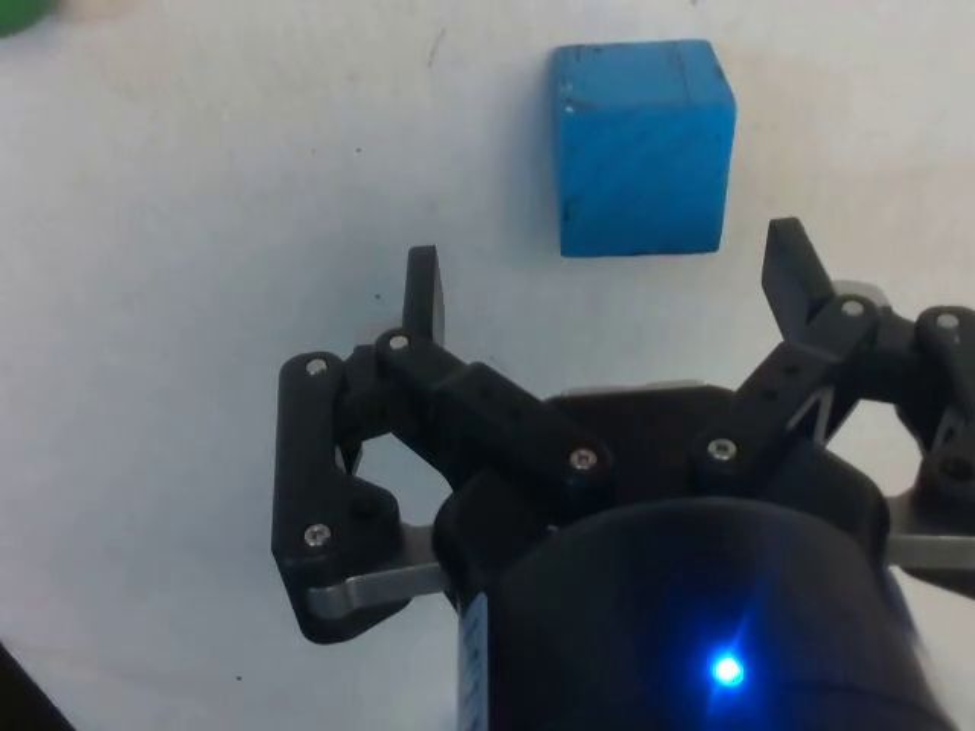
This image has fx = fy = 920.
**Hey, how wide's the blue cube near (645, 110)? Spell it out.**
five centimetres

